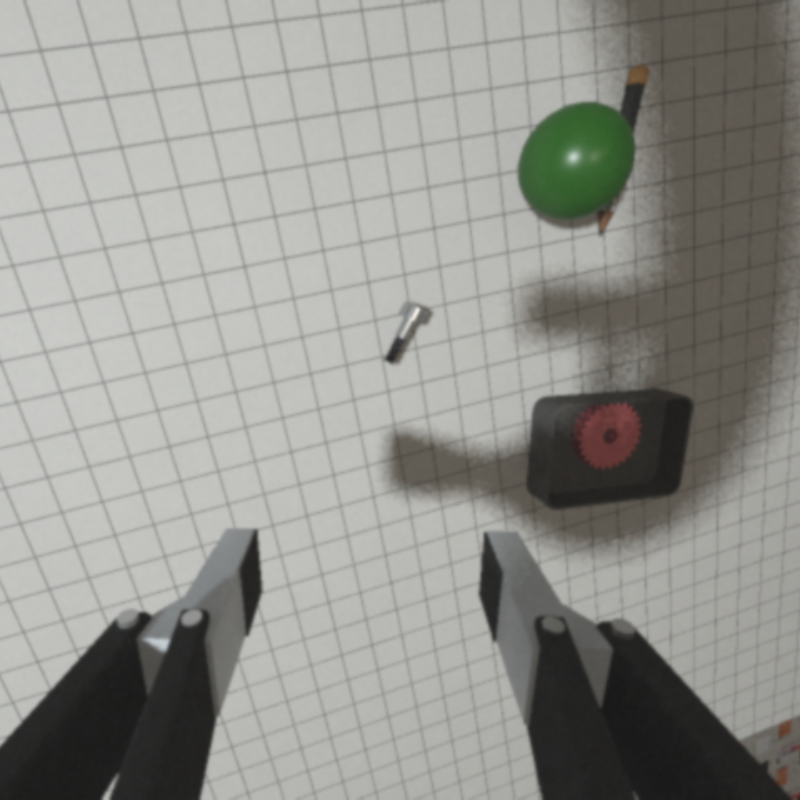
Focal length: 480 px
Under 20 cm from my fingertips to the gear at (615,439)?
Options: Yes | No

No

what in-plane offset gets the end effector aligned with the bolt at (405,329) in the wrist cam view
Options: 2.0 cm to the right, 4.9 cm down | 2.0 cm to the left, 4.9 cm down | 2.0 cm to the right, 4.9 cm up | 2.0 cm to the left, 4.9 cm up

2.0 cm to the right, 4.9 cm up

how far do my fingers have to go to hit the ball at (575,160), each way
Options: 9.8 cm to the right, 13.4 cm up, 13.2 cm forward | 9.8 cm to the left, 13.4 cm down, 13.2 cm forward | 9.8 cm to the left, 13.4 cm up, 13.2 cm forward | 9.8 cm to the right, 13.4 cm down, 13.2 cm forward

9.8 cm to the right, 13.4 cm up, 13.2 cm forward

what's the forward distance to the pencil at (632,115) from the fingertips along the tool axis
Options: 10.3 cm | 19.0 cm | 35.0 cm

19.0 cm

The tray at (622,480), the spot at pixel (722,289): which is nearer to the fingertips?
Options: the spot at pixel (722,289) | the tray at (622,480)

the tray at (622,480)

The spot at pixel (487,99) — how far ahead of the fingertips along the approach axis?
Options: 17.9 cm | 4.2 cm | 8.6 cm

17.9 cm

